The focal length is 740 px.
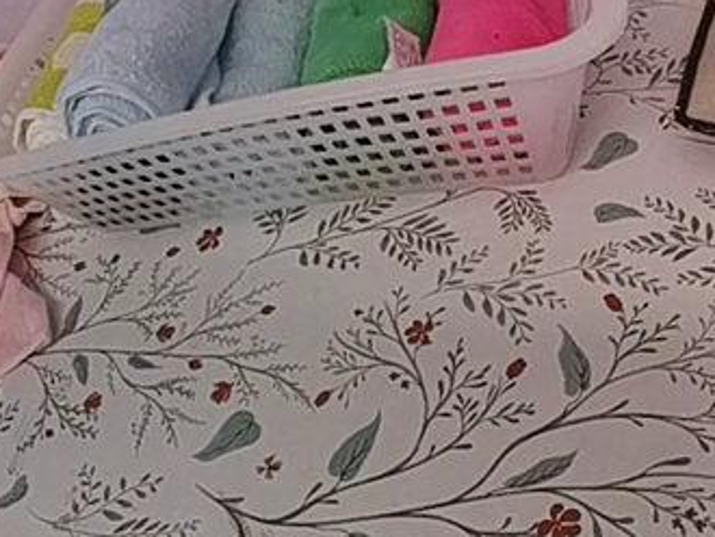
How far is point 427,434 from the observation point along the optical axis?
0.957 feet

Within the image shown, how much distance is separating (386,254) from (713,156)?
0.17 metres

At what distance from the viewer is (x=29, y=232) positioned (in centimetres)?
47.3

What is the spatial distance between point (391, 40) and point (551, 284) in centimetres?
13.0

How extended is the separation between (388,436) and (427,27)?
20.1 cm

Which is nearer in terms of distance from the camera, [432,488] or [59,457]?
[432,488]

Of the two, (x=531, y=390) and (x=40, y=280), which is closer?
(x=531, y=390)

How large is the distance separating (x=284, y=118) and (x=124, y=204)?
130 millimetres

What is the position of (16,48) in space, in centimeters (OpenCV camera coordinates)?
(-20.9, -14.2, 41.5)

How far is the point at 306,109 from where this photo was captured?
10.67 inches

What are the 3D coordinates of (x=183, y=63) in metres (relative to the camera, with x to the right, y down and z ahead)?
(-0.084, -0.102, 0.347)

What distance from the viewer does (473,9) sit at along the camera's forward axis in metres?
0.32

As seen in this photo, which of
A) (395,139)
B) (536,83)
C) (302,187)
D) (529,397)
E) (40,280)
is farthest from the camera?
(40,280)

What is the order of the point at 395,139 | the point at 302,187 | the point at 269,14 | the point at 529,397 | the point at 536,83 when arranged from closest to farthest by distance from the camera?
the point at 536,83 → the point at 529,397 → the point at 395,139 → the point at 302,187 → the point at 269,14

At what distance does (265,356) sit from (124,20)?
7.09 inches

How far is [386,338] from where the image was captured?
1.069 feet

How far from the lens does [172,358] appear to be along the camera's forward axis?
0.36 meters

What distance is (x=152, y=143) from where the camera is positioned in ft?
0.97

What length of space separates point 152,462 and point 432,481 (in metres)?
0.13

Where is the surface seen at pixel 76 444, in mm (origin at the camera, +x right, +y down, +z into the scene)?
(-142, 89, 348)

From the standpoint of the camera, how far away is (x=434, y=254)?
345 mm

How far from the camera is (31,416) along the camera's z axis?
37.1 centimetres

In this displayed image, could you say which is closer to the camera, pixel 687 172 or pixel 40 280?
pixel 687 172
